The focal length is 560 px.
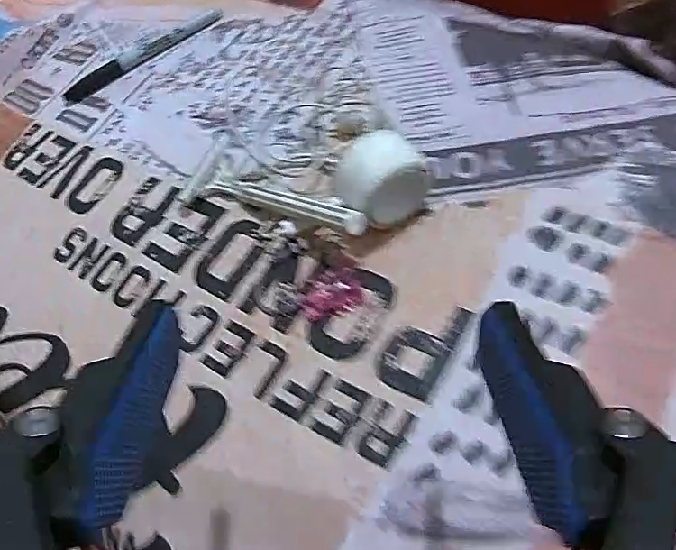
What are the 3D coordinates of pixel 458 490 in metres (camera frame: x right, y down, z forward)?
(0.042, 0.078, 0.186)

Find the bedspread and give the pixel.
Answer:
(610, 316)

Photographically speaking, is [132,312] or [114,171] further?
[114,171]

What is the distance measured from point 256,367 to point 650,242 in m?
0.175

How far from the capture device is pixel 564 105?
26.1 centimetres

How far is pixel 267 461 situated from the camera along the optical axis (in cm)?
20.6

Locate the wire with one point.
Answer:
(303, 128)

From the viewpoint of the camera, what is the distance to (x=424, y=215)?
9.70 inches

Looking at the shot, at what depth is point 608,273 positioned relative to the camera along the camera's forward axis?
0.697ft

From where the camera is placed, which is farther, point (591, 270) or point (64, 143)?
point (64, 143)

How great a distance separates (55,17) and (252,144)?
0.301 m

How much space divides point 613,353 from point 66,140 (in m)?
0.344

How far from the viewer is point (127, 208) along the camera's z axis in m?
0.287

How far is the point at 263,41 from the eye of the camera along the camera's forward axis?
33.8 cm

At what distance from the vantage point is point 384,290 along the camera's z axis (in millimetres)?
232

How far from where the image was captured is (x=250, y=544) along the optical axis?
190 mm

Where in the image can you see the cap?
(386, 175)

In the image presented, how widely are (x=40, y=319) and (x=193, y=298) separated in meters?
0.091

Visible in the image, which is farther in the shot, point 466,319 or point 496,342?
point 466,319

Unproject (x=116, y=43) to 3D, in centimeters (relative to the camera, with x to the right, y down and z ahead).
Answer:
(-17.7, -17.8, 38.9)
